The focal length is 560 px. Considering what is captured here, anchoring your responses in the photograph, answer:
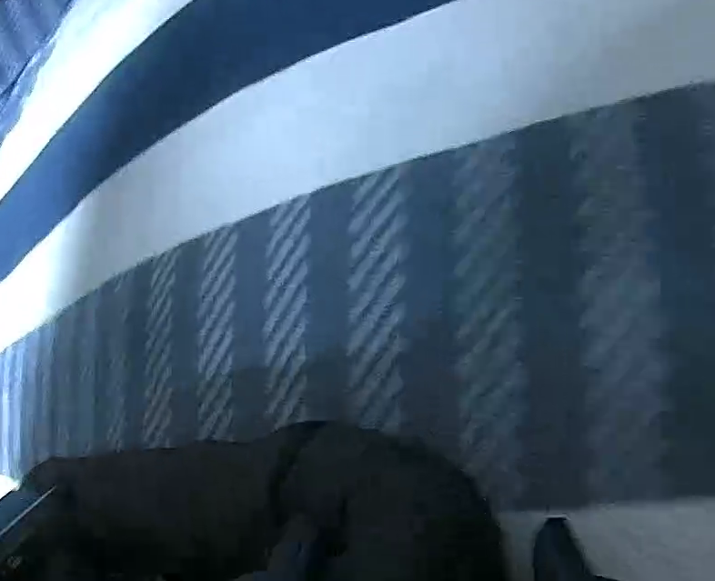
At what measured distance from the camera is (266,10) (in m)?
0.22

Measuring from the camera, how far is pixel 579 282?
0.11 m

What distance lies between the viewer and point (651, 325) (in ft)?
0.33

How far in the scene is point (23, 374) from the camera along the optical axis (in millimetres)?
308

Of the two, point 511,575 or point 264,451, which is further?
point 264,451

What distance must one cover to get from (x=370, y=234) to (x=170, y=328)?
3.68 inches

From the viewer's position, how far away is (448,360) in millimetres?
128

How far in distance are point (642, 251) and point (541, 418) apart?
4.2cm

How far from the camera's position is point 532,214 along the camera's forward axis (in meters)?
0.12

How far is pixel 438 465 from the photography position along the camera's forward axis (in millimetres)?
121

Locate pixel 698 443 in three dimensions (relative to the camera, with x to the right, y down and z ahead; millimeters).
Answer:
(65, 27, 89)

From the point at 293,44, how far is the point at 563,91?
0.370 feet

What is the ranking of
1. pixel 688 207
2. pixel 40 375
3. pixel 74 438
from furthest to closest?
pixel 40 375
pixel 74 438
pixel 688 207

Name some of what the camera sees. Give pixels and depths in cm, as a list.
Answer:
- dark garment [386,523]: 11.3 cm
- striped bedspread [686,286]: 9.8 cm

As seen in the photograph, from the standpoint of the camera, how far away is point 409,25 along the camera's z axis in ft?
0.54

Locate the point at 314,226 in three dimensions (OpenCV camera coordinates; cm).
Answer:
(-1.3, -1.9, 16.6)

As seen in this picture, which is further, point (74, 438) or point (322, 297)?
point (74, 438)
